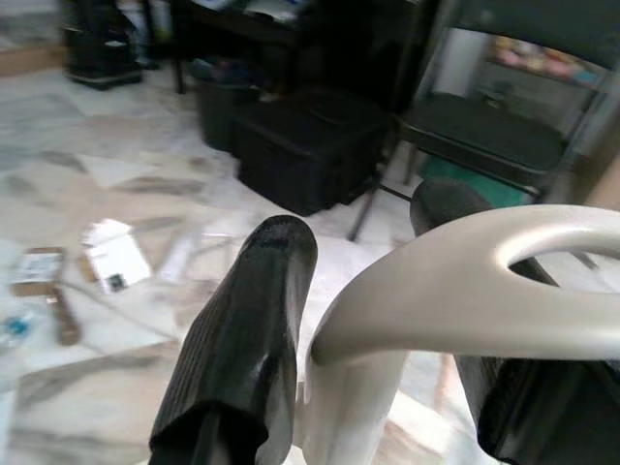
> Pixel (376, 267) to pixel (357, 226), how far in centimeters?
About 111.7 centimetres
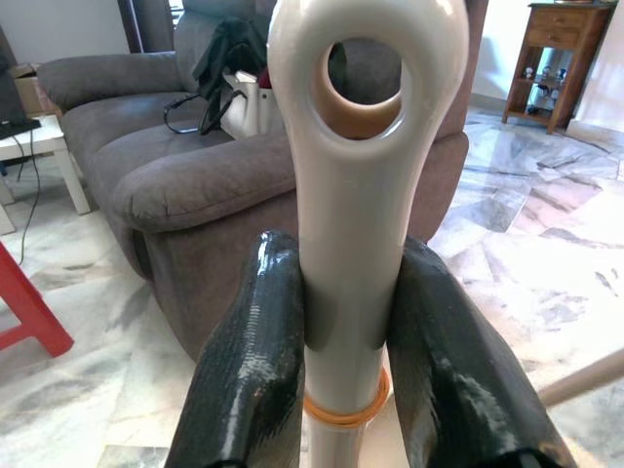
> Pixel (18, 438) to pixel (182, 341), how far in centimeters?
About 39.6 centimetres
